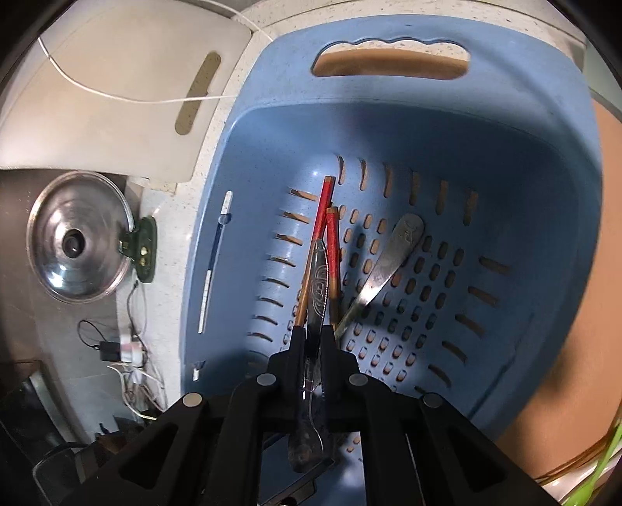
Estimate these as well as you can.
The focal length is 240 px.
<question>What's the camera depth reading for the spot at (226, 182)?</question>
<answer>The distance from the camera to the spot at (226, 182) is 13.0 cm.</answer>
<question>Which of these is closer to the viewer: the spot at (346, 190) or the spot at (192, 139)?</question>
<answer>Of the spot at (346, 190) and the spot at (192, 139), the one in front from the camera's view is the spot at (346, 190).</answer>
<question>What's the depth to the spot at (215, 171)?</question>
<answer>In camera coordinates, the spot at (215, 171) has a depth of 12.3 cm.</answer>
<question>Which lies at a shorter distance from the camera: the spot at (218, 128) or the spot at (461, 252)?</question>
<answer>Of the spot at (218, 128) and the spot at (461, 252), nearest the camera position is the spot at (461, 252).</answer>
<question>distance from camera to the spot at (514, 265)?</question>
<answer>The z-distance from the camera to the spot at (514, 265) is 8.0 cm.</answer>
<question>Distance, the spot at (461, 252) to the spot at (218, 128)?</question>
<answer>Straight-line distance, the spot at (461, 252) to the spot at (218, 128): 29.5 cm.</answer>
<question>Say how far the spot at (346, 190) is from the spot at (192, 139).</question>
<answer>The vector from the spot at (346, 190) to the spot at (192, 139) has a length of 24.9 cm.</answer>
